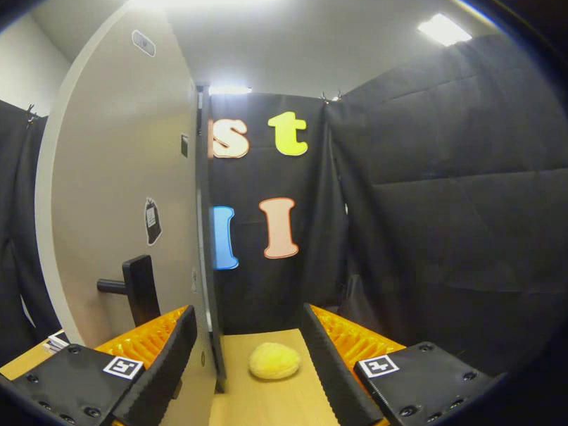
what's the real distance pixel (272, 276) to pixel (386, 300)
I need it in centimeters. Roughly is fine.
=> 52
what's the gap in depth from pixel (415, 168) to pixel (260, 272)
I need it in centimeters. Roughly is fine.
=> 35
What's the camera's distance to pixel (386, 300) in centimeters? Roughly is fine.
=> 74
Is pixel (386, 108) more distant from the camera than 40 centimetres?
=> Yes.
Say whether pixel (377, 158) sits closer to the lens than pixel (272, 276) does.
=> Yes.
Could you check if pixel (373, 215) is closer to the camera than 100 centimetres?
=> Yes.
